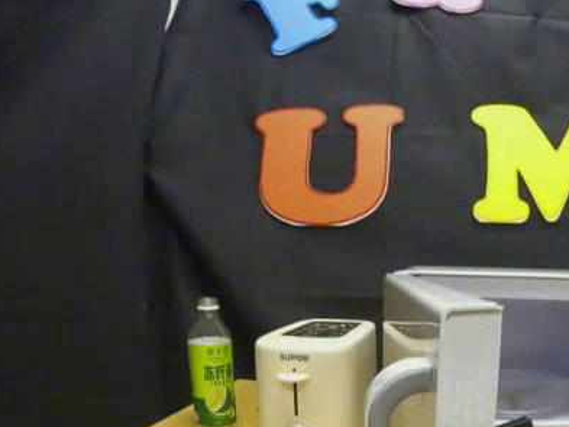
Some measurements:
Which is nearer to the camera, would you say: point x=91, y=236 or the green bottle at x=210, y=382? The green bottle at x=210, y=382
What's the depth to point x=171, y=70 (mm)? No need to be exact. 1052 mm
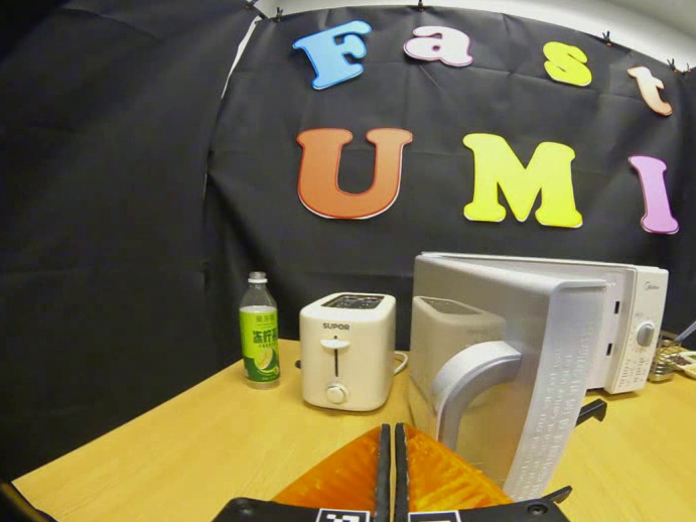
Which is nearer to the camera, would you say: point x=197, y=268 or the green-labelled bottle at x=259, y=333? The green-labelled bottle at x=259, y=333
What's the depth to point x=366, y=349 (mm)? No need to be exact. 386 mm
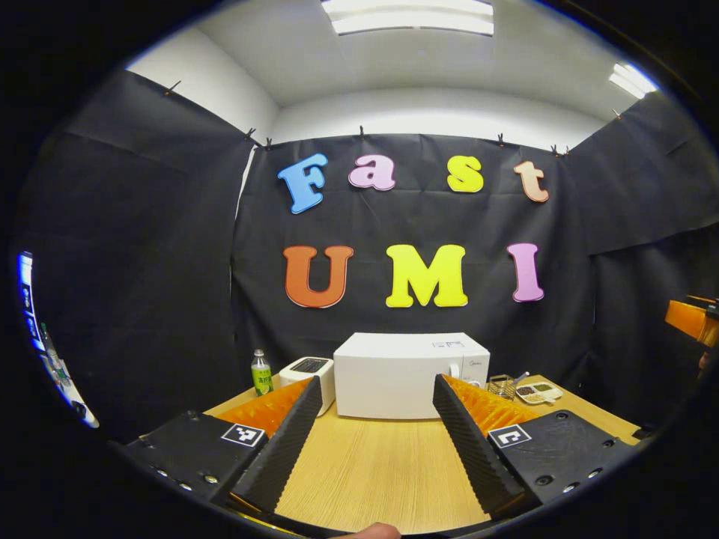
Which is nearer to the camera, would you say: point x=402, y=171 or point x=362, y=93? Point x=402, y=171
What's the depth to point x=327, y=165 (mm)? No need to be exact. 1075 mm
